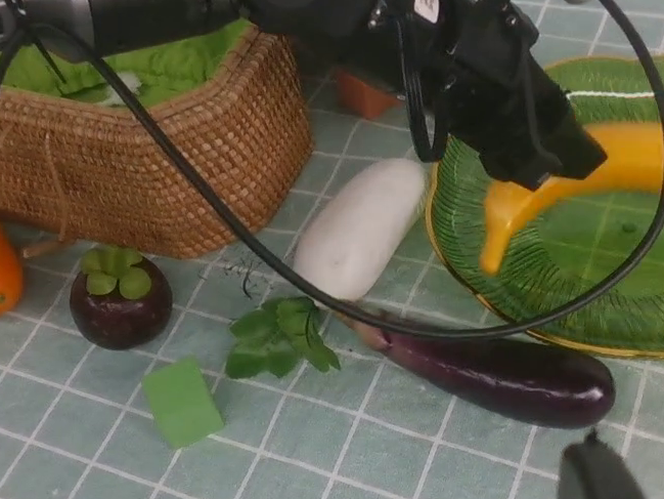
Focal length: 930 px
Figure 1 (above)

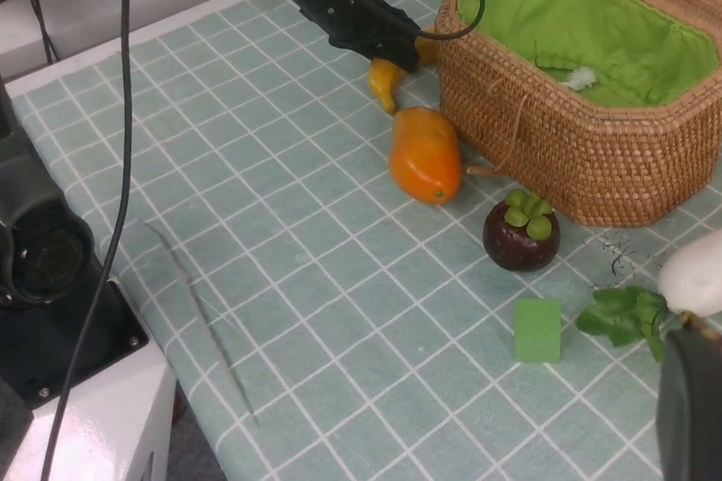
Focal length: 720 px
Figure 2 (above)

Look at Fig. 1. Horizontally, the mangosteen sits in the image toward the left.
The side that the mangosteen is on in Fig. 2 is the right.
